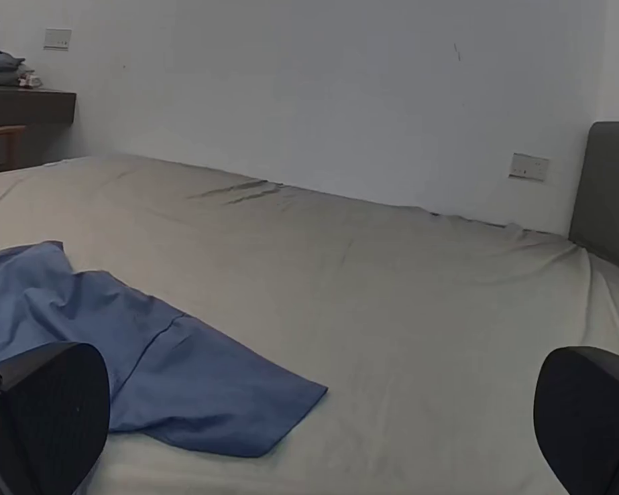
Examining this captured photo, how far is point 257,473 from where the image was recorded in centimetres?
31.0

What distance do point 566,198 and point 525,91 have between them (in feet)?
1.61

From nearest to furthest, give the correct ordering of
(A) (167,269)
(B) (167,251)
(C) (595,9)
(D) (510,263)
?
(A) (167,269), (B) (167,251), (D) (510,263), (C) (595,9)

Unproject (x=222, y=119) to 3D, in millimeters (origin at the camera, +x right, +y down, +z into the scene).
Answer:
(-348, -492, 1412)

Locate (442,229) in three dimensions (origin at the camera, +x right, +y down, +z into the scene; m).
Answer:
(0.440, -0.049, 1.224)

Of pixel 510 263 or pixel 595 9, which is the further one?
pixel 595 9

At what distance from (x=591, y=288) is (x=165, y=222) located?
1072mm

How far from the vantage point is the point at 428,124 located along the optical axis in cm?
134.0

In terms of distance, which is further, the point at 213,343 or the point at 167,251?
the point at 167,251

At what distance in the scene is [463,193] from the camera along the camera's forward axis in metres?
1.41

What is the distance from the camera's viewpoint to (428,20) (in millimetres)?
1207

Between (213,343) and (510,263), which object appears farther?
(510,263)

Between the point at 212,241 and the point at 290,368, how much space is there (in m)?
0.42

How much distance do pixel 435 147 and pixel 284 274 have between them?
3.048ft

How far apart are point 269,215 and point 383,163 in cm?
56.6

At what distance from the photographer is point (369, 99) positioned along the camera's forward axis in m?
1.33

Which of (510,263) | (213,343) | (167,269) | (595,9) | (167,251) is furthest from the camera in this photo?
(595,9)

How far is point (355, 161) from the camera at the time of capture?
1414 millimetres

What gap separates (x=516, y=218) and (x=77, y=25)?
2121 millimetres

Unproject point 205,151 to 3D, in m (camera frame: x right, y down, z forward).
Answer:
(-0.421, -0.375, 1.461)

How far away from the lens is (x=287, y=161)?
1.44 meters

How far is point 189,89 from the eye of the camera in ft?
4.54

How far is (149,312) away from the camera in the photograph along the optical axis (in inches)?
19.44
